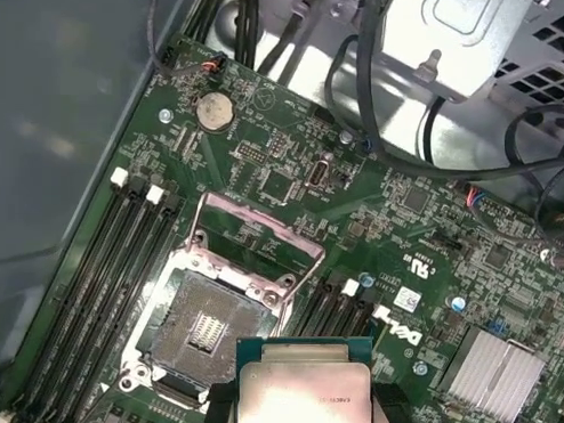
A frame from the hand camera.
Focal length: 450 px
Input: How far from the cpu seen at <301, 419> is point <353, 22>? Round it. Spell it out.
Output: twenty-two centimetres
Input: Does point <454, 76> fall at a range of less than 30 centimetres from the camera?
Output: yes
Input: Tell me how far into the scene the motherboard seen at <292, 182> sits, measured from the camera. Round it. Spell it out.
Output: twenty-six centimetres
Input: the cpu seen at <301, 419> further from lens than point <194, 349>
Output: no
